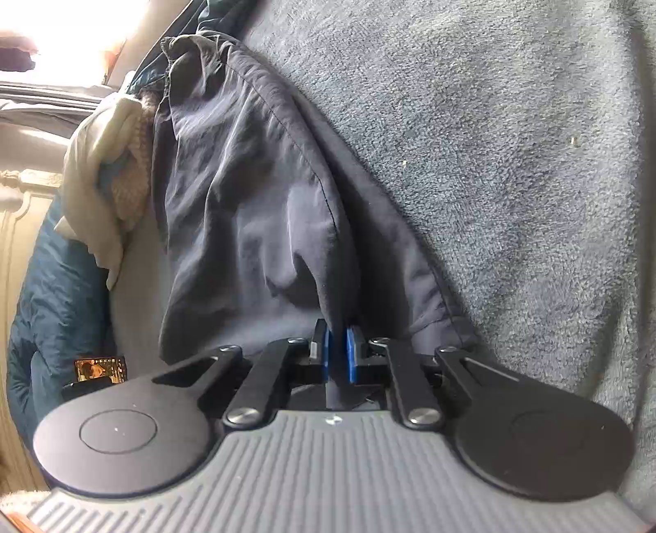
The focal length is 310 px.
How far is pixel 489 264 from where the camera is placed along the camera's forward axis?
13.4 cm

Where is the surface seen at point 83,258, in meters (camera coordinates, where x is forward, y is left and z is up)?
(0.667, 0.733, 0.014)

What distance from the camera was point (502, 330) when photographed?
129mm

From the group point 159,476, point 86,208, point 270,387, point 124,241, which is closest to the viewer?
point 159,476

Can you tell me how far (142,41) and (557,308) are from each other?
6.549 feet

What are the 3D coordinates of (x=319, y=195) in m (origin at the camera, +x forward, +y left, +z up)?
(0.169, 0.010, 0.037)

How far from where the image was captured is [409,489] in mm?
41

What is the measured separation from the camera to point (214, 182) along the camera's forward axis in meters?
0.245

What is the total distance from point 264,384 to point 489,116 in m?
0.156

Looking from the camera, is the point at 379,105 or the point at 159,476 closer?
the point at 159,476

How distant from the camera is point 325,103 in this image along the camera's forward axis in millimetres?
206

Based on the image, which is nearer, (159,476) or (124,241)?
(159,476)

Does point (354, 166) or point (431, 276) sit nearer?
point (431, 276)

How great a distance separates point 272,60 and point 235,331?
26.0 centimetres

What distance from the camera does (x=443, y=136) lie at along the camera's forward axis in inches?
5.88

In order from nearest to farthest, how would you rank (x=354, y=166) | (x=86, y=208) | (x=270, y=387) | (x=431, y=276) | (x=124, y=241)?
(x=270, y=387)
(x=431, y=276)
(x=354, y=166)
(x=86, y=208)
(x=124, y=241)

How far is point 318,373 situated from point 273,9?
39.4 centimetres

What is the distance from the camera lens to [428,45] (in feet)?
0.498

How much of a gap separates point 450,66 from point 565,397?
0.173 metres

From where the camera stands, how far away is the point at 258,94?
22.0 centimetres

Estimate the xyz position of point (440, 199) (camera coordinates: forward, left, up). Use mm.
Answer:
(151, -53, 33)

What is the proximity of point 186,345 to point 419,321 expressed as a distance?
0.638 feet

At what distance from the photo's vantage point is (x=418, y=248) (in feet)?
0.509
